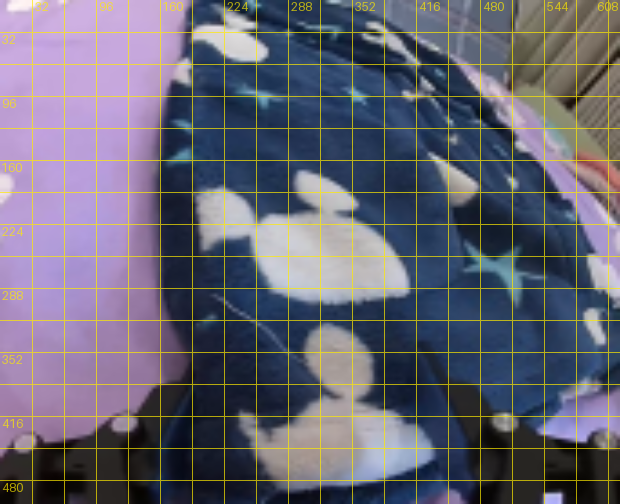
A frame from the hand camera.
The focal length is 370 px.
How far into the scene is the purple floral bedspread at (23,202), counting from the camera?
Approximately 10.9 cm.

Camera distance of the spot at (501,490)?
About 5.1 cm.

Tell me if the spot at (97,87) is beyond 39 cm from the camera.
no

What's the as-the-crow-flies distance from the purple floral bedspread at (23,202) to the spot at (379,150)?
About 16.7 cm.

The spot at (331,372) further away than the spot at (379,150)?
no

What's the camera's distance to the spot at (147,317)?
It's 10.8 cm away.

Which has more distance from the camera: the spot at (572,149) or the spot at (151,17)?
The farther one is the spot at (572,149).

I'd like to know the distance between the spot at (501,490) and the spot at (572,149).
It comes to 132.8 cm.

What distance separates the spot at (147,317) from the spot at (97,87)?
Straight line: 14.5 cm.

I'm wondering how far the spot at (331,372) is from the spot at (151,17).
Approximately 32.8 cm.

